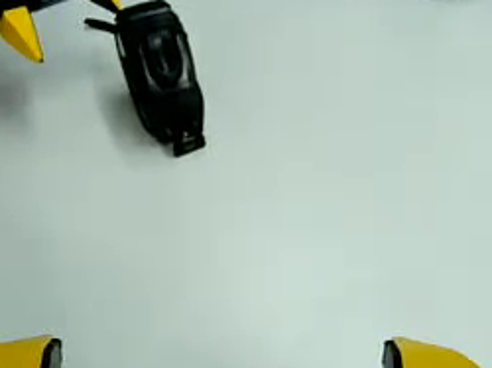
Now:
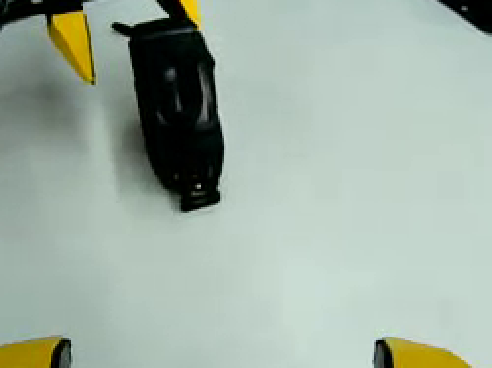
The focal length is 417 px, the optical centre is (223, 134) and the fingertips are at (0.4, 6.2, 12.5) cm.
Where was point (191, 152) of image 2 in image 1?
[177, 108]
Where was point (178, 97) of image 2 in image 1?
[164, 61]
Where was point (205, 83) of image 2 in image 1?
[183, 50]
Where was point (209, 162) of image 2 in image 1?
[193, 115]
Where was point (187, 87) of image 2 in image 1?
[171, 53]
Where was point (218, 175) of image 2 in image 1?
[201, 124]
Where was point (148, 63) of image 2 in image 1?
[135, 38]
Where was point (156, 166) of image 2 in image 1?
[147, 124]
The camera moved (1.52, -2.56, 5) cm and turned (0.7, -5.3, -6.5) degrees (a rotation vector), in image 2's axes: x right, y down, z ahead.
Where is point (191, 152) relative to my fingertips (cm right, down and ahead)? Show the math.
Same point in image 1: (177, 108)
Lens distortion: small
With the camera's turn undone = (177, 108) rotated by (-0.7, 5.3, 6.5) degrees = (219, 110)
Parallax in y = 110 - 152 = -42 px
Pixels from centre = 110 - 134 = -24 px
Depth = (focal length · move down - pixels from centre · move ahead) / parallax = (417 · (-2.56) - (-24) · 5) / (-42) = (-1067.52 - (-120)) / (-42) = -947.52 / (-42) = 22.6 cm
Right of the camera = (x - centre x) · depth / focal length = (191 - 223) · 22.6 / 417 = -1.7 cm
Down from the camera = (y - centre y) · depth / focal length = (152 - 134) · 22.6 / 417 = 1.0 cm
Offset = (right, down, depth) - fingertips = (-1.7, 1.0, 22.6) - (0.4, 6.2, 12.5) = (-2.1, -5.2, 10.1) cm
Between the fingers? no
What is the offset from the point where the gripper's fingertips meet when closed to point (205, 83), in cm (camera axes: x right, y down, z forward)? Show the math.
Same point in image 1: (183, 50)
Lens distortion: small
With the camera's turn undone = (183, 50) rotated by (-0.7, 5.3, 6.5) degrees = (231, 54)
Parallax in y = 54 - 83 = -29 px
Pixels from centre = 54 - 134 = -80 px
Depth = (focal length · move down - pixels from centre · move ahead) / parallax = (417 · (-2.56) - (-80) · 5) / (-29) = (-1067.52 - (-400)) / (-29) = -667.52 / (-29) = 23.0 cm
Right of the camera = (x - centre x) · depth / focal length = (205 - 223) · 23.0 / 417 = -1.0 cm
Down from the camera = (y - centre y) · depth / focal length = (83 - 134) · 23.0 / 417 = -2.8 cm
Offset = (right, down, depth) - fingertips = (-1.0, -2.8, 23.0) - (0.4, 6.2, 12.5) = (-1.4, -9.0, 10.5) cm
Between the fingers? no
